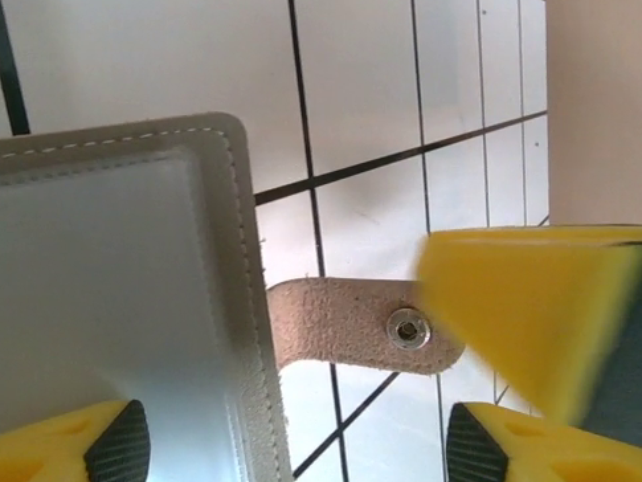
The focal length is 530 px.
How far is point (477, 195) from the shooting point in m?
0.341

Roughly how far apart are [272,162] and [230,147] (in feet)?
0.279

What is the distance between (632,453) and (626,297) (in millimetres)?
28

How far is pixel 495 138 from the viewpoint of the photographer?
36.9cm

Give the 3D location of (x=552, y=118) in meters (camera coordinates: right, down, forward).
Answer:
(0.234, -0.124, 0.541)

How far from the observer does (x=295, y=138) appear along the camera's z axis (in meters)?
0.179

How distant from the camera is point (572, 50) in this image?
52.1cm

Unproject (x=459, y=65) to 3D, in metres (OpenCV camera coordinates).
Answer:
(0.080, -0.102, 0.307)

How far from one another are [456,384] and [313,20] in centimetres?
22.9

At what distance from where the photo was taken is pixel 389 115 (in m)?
0.237

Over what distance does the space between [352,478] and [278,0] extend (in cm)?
18.8

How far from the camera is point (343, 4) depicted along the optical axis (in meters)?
0.200

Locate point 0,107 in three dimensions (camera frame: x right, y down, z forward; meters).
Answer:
(-0.063, -0.026, 0.099)

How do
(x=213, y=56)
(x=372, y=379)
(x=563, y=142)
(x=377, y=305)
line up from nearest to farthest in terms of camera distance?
(x=377, y=305), (x=213, y=56), (x=372, y=379), (x=563, y=142)

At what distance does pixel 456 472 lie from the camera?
92mm

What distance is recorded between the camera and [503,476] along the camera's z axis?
73 mm

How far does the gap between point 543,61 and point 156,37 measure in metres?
0.441

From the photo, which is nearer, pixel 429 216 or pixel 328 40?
pixel 328 40

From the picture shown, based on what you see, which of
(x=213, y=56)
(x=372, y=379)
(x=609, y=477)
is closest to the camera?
(x=609, y=477)

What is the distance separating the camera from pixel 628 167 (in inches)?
20.74

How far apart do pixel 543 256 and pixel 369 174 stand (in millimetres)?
131

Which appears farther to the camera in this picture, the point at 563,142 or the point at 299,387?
the point at 563,142
